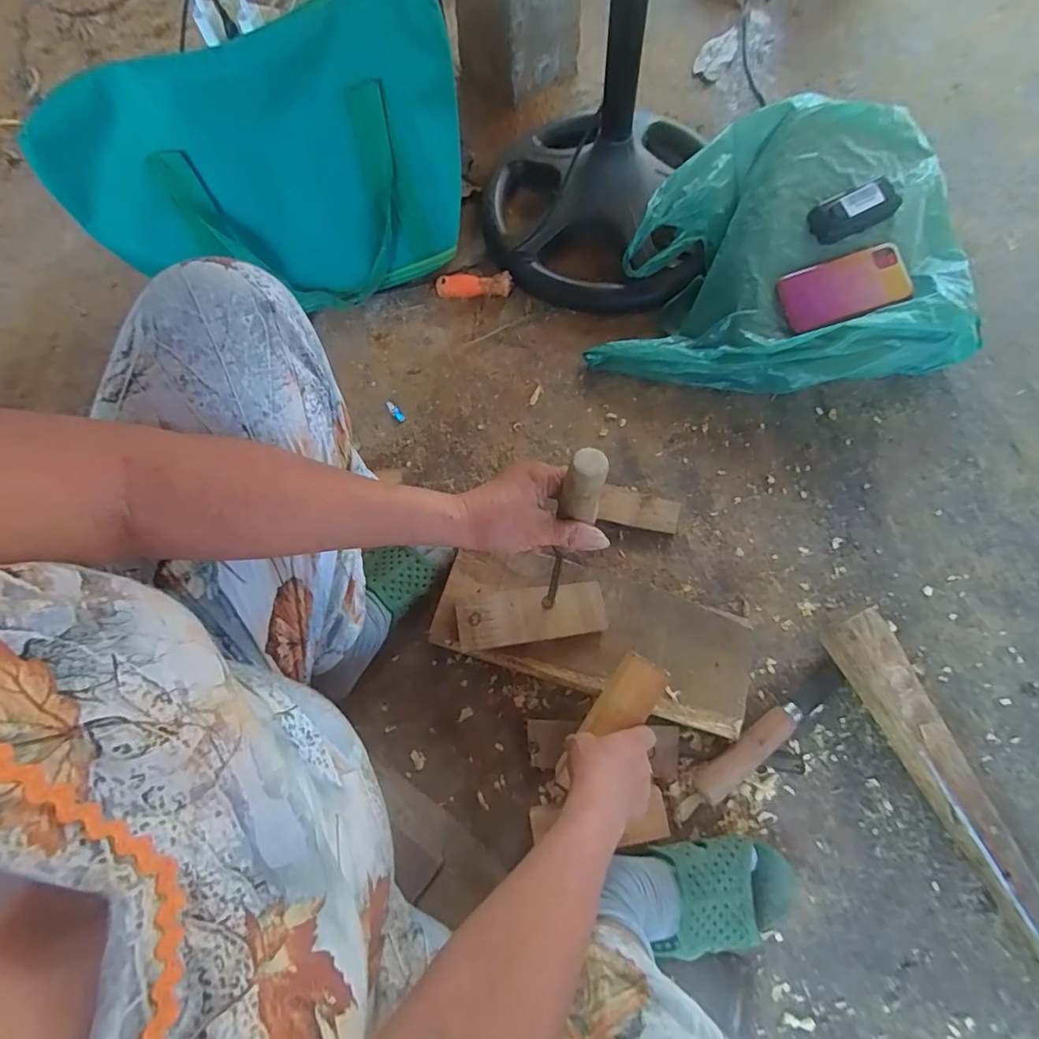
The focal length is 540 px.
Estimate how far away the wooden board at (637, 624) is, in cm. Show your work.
Edge pixels: (445, 586), (751, 682)
Real span ≈ 34.7 cm
Span in pixels = √((751 - 445)² + (682 - 586)²) = 321 px
Distance = focal length × real span / span in pixels = 540 × 34.7 / 321 = 58.4 cm
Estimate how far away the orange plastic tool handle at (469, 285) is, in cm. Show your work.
Edge pixels: (434, 286), (512, 285)
Real span ≈ 11.4 cm
Span in pixels = √((512 - 434)² + (286 - 285)²) = 78 px
Distance = focal length × real span / span in pixels = 540 × 11.4 / 78 = 78.9 cm
